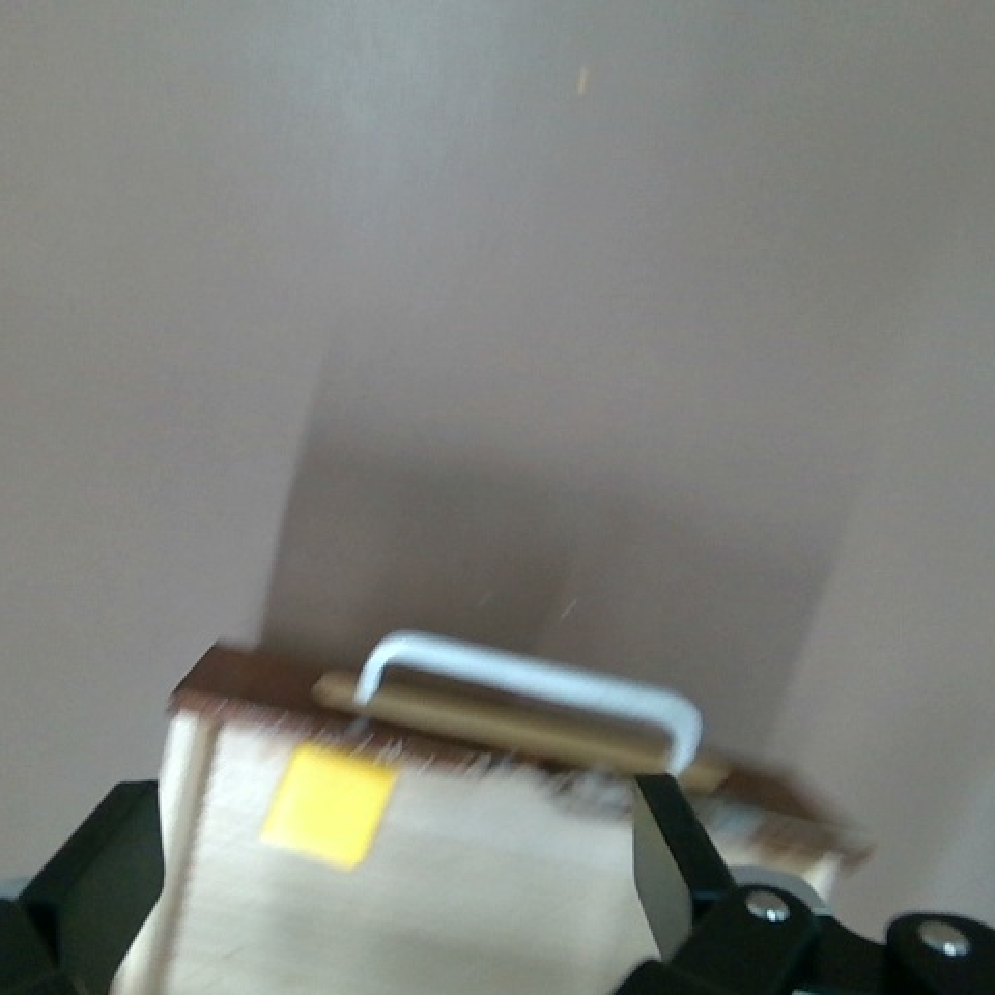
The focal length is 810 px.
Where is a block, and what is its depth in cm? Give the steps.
Location: (326, 801)
Endpoints: (277, 787), (379, 822)
Size in pixels = sqrt((379 - 277)^2 + (822 - 787)^2) = 108 px
True size ≈ 4.9 cm
Distance from the camera = focal length * true size / size in pixels = 810 * 4.9 / 108 = 36.8 cm
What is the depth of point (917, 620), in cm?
52.6
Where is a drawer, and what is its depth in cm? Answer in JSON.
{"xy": [488, 882], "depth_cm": 43.0}
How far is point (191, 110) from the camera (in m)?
0.447
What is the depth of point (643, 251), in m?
0.469
